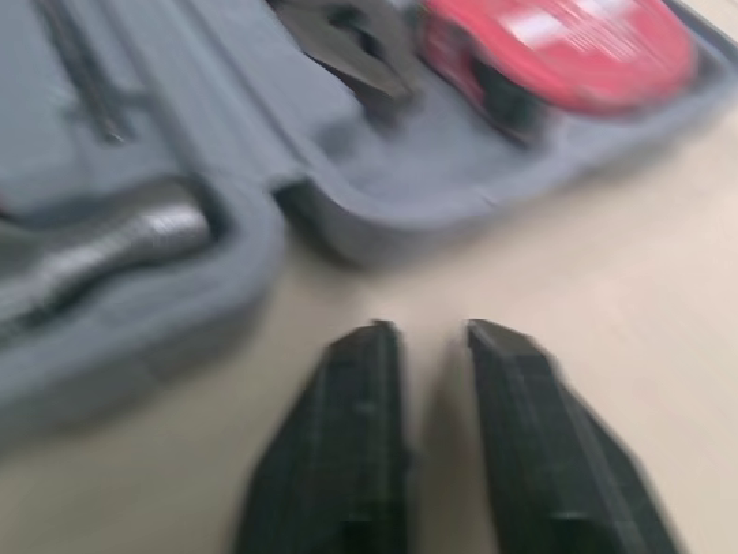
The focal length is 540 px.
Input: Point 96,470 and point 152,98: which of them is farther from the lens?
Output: point 152,98
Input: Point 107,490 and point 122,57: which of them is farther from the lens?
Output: point 122,57
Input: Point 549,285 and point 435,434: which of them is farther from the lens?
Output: point 549,285
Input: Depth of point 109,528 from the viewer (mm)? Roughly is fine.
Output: 78
